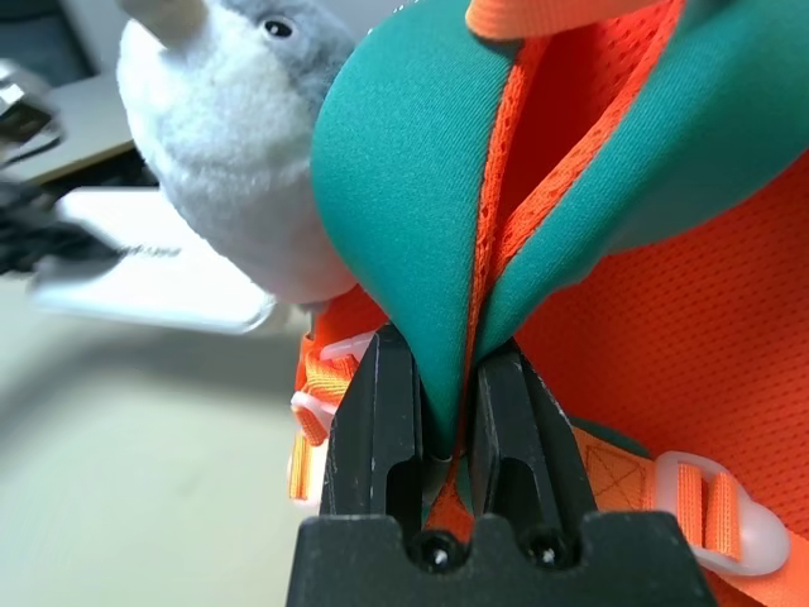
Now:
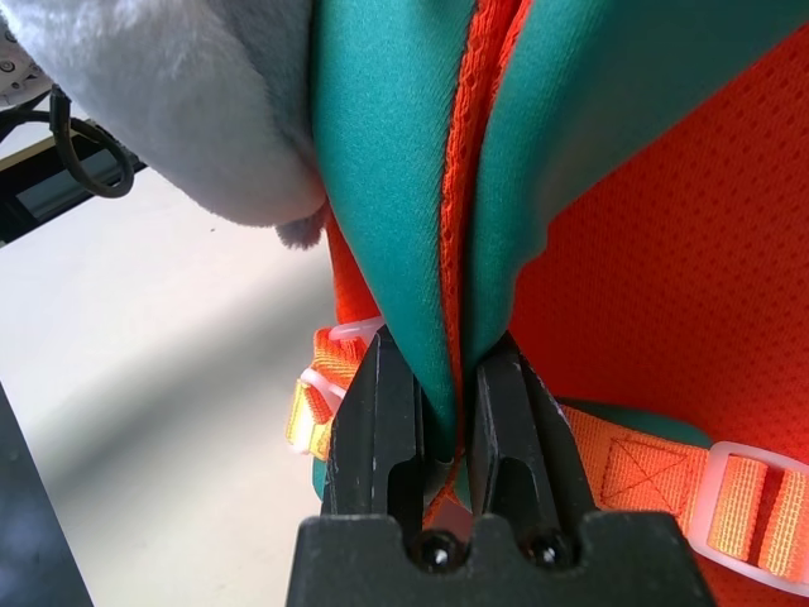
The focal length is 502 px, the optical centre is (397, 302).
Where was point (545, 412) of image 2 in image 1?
on the gripper
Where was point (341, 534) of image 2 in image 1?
on the gripper
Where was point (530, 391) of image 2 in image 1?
on the gripper
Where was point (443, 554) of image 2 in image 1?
on the gripper
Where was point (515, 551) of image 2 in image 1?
on the gripper
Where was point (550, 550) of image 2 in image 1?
on the gripper
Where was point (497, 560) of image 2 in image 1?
on the gripper
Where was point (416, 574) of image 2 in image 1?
on the gripper
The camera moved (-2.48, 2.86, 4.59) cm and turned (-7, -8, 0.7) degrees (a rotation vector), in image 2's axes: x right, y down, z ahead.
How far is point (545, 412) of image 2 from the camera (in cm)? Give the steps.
Match in image 1: it moves with the camera, so can't triangulate
Estimated depth ≈ 8.9 cm
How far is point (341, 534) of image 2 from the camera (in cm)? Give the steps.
Match in image 1: it moves with the camera, so can't triangulate
Estimated depth ≈ 6.3 cm
